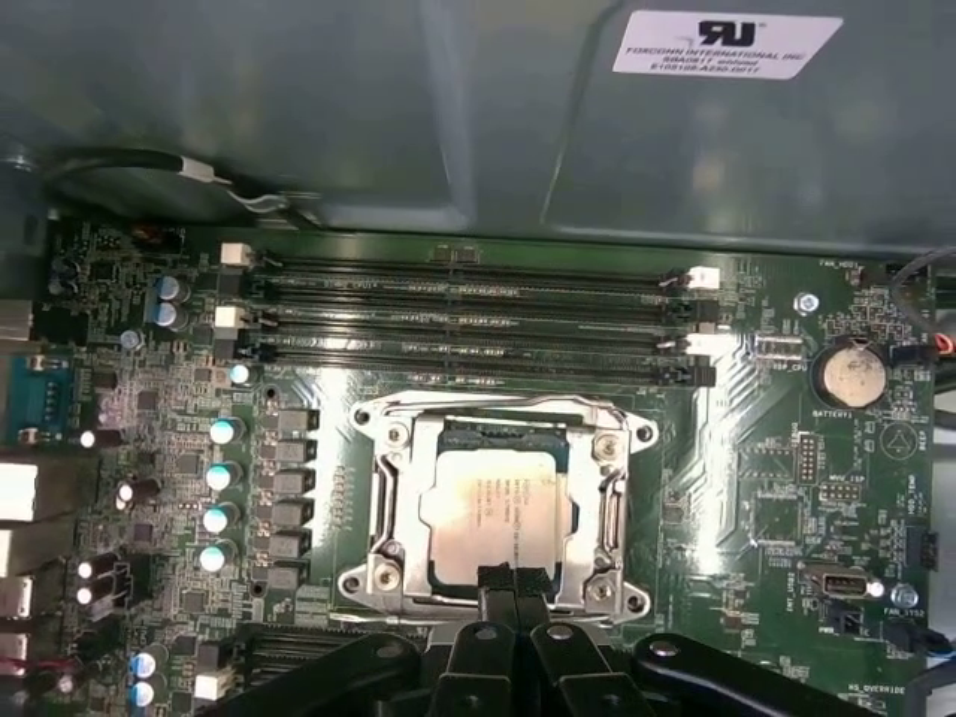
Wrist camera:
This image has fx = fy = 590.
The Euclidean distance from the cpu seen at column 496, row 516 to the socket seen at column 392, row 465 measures 39 mm.
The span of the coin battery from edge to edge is 23 mm.
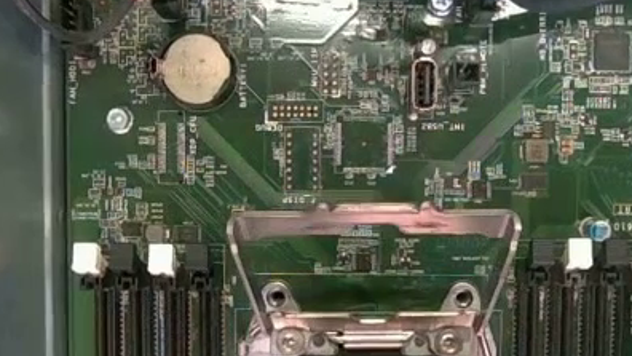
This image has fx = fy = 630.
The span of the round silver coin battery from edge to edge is 20 mm.
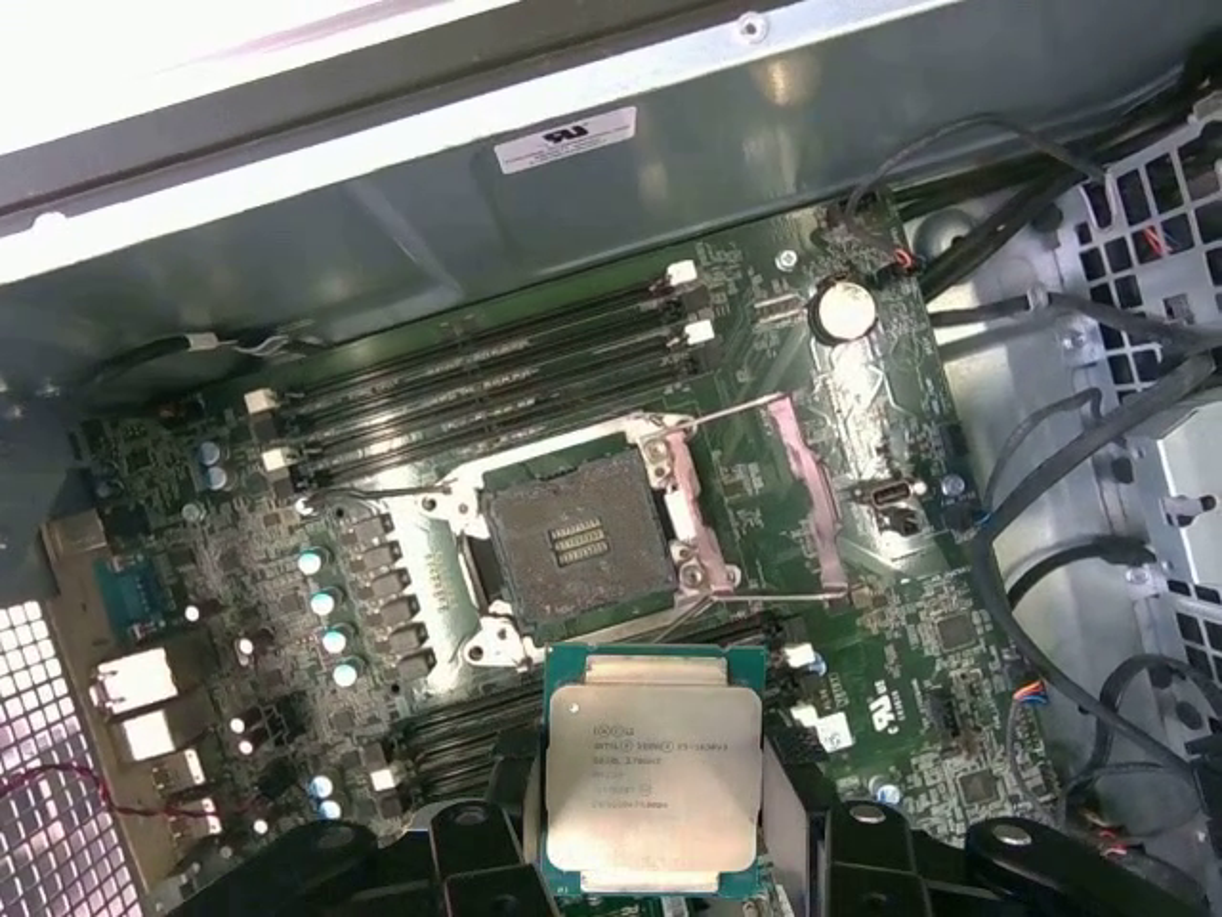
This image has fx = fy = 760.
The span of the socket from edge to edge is 59 mm.
